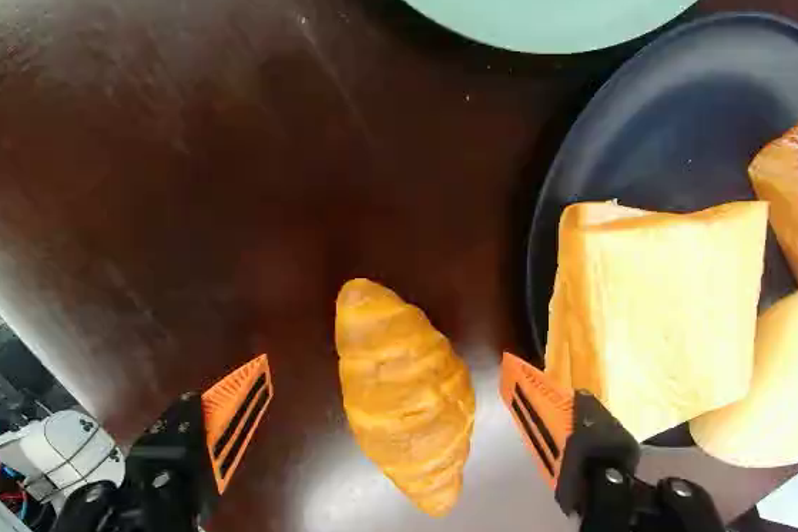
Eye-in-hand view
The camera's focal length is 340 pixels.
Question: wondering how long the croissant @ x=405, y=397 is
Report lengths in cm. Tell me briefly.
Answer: Roughly 12.0 centimeters.

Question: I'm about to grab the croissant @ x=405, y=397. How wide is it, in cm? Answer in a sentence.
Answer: I'd put it at 6.6 centimeters.

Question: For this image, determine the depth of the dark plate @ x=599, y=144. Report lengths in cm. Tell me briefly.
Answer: 17.7 centimeters or so.

